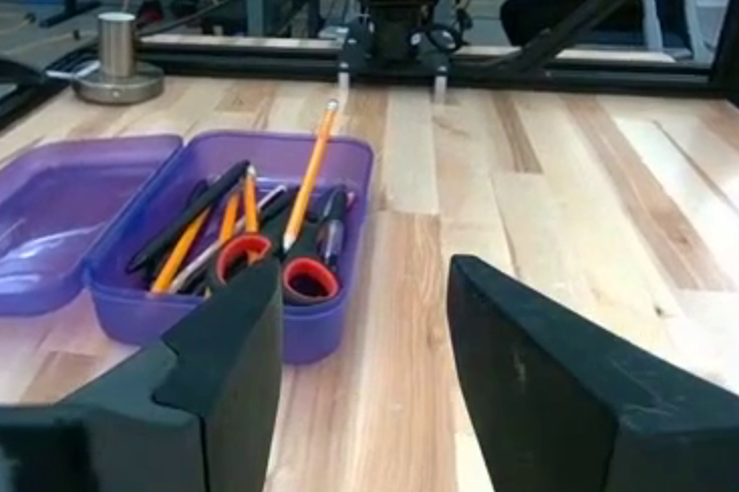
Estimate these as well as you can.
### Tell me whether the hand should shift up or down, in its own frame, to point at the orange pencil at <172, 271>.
Down

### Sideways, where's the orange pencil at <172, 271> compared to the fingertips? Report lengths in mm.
93 millimetres left

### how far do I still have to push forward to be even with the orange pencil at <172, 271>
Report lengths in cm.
Approx. 24.3 centimetres

